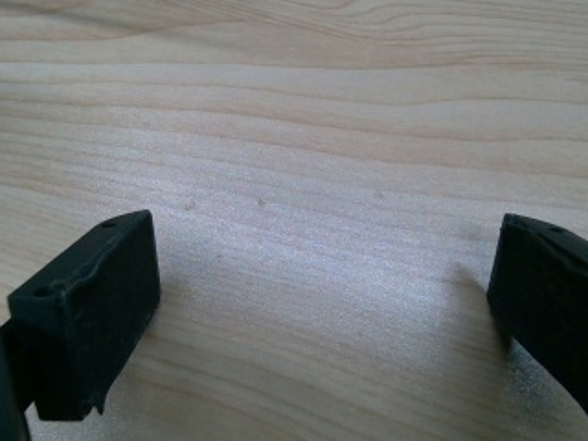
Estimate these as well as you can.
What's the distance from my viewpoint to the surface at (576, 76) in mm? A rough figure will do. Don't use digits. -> One hundred thirty-five millimetres
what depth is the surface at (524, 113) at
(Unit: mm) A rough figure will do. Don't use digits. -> One hundred twenty-eight millimetres
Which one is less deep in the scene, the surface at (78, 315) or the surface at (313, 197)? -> The surface at (78, 315)
